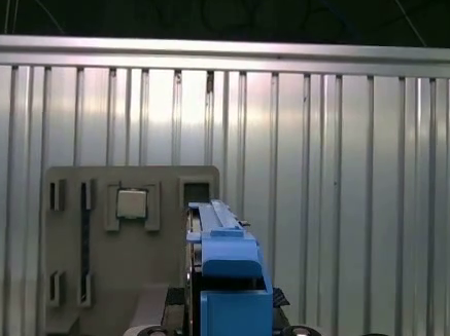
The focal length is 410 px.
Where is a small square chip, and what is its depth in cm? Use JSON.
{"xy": [132, 204], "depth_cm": 47.7}
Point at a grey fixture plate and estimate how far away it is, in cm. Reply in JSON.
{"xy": [125, 259], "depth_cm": 48.6}
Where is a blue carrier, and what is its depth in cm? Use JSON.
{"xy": [228, 309], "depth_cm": 11.5}
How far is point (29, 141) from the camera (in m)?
0.50
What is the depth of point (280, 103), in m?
0.51
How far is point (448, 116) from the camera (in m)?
0.51
